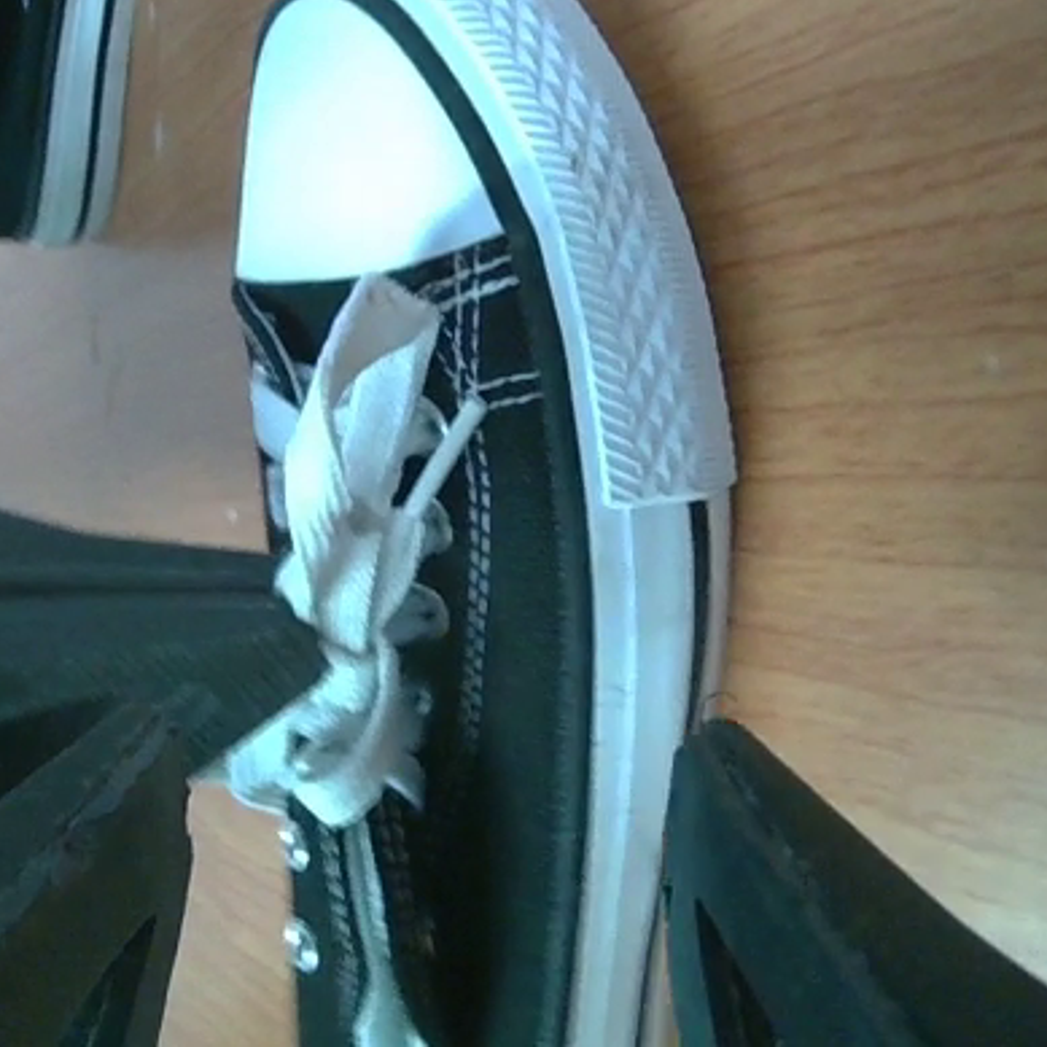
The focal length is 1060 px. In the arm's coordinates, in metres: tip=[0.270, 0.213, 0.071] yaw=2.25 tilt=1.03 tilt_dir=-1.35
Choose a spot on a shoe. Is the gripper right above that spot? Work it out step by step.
Shoe: at (493, 421)
Spot straight below the gripper: (862, 659)
Gap right in the picture ≈ -0.035 m
Gap up in the picture ≈ 0.028 m
Picture right, in the arm's axes = (cos(yaw), sin(yaw)) = (cos(2.25), sin(2.25)) = (-0.628, 0.778)
Picture up, in the arm's axes = (-sin(yaw), cos(yaw)) = (-0.778, -0.628)
Move = gap right · picture right + gap up · picture up = -0.035 · (-0.628, 0.778) + 0.028 · (-0.778, -0.628) = (0.000, -0.045) m
New position = tip + move = (0.270, 0.213) + (0.000, -0.045) = (0.270, 0.168) m
Distance to move = √(0.000² + (-0.045)²) = 0.045 m
Lined up (within 0.02 m)? 0.045 ≥ 0.02, so no
